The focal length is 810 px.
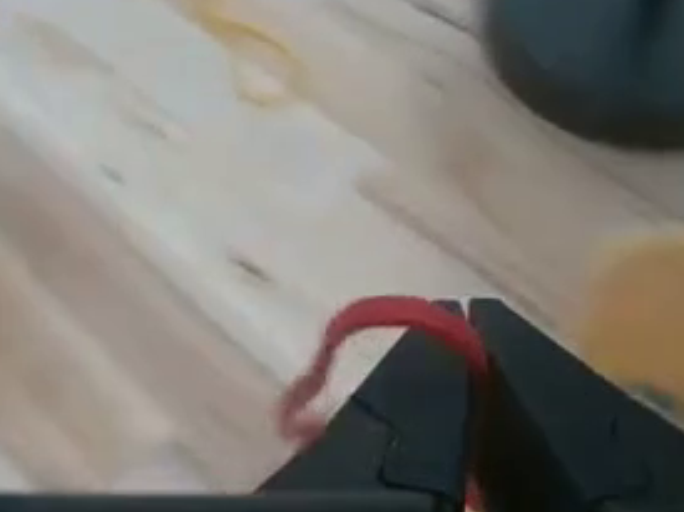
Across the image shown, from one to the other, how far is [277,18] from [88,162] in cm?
11.3

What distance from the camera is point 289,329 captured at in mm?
295

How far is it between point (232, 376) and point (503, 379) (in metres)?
0.214

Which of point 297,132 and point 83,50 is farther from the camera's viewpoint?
point 83,50

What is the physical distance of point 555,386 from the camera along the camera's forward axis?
0.255ft

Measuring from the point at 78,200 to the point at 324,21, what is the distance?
0.461ft

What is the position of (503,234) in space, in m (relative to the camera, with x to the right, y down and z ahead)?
(0.062, -0.008, 0.307)

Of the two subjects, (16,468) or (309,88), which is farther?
(309,88)

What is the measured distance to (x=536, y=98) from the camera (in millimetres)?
332

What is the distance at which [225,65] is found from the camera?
36.9cm

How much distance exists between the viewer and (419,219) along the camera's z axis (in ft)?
1.031

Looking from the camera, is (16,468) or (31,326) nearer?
(16,468)

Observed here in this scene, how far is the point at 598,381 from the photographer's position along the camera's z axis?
0.260 feet

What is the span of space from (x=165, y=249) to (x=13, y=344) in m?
0.063

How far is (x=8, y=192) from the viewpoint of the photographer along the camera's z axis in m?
0.339

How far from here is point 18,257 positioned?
0.322 meters

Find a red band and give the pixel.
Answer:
(391,309)

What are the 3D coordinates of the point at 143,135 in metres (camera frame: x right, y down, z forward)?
(-0.086, -0.053, 0.350)
